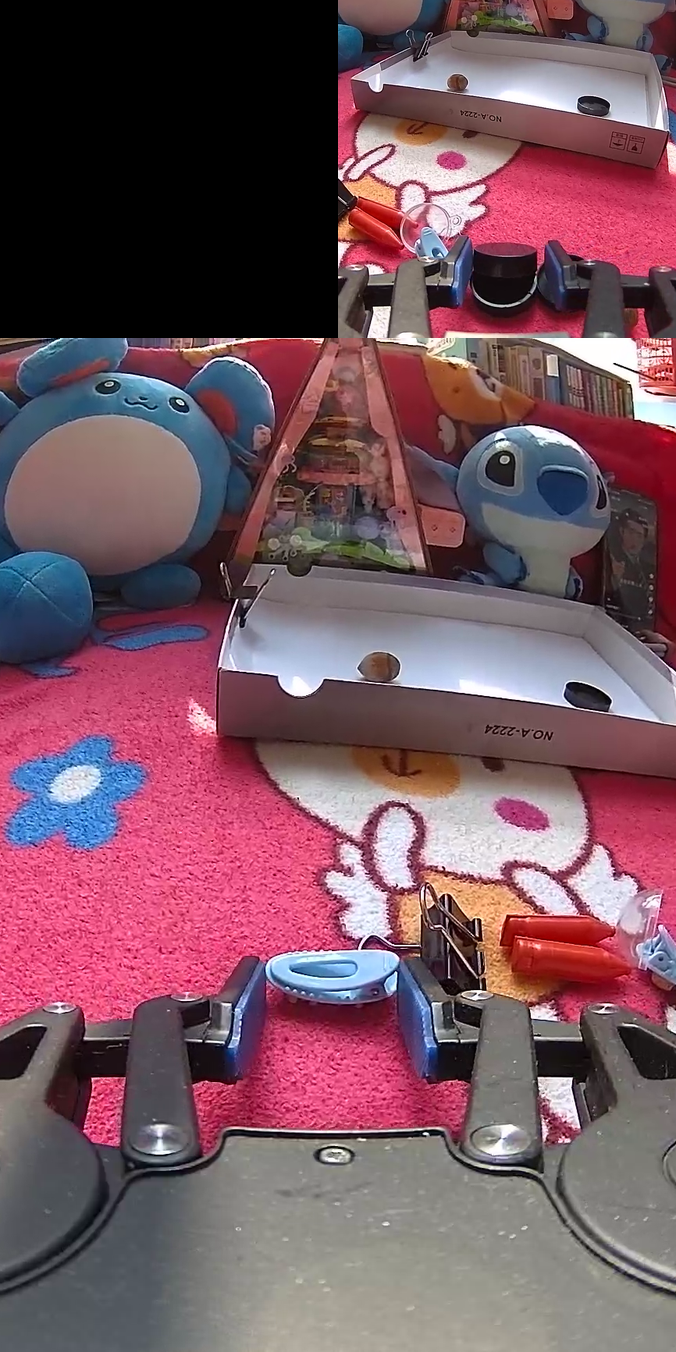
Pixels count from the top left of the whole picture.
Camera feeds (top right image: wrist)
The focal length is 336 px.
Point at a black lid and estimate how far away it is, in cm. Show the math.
Pixel: (594, 105)
Edges: (576, 103), (609, 109)
Span in pixels = sqrt((609 - 576)^2 + (109 - 103)^2) = 34 px
Actual span: about 3.3 cm
Depth = focal length * actual span / span in pixels = 336 * 3.3 / 34 = 32.6 cm
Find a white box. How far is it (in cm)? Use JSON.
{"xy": [512, 112], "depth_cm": 26.3}
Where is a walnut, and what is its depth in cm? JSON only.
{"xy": [457, 81], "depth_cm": 34.3}
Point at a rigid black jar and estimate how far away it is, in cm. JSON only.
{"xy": [504, 272], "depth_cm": 13.3}
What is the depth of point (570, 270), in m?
0.101
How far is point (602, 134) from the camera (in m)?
0.247
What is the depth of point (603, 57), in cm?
42.2
